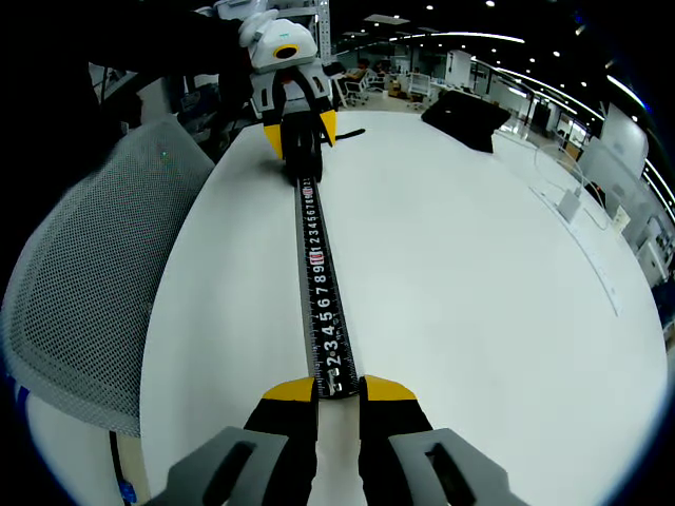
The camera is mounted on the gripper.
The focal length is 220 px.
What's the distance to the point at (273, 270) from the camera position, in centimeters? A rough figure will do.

Looks like 18cm.

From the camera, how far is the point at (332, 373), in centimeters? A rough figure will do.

I'd say 12cm.

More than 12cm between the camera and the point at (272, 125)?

yep

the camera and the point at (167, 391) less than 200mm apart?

yep

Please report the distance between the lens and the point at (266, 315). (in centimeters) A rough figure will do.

I'd say 16cm.

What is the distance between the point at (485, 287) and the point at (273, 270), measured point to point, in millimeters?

184mm

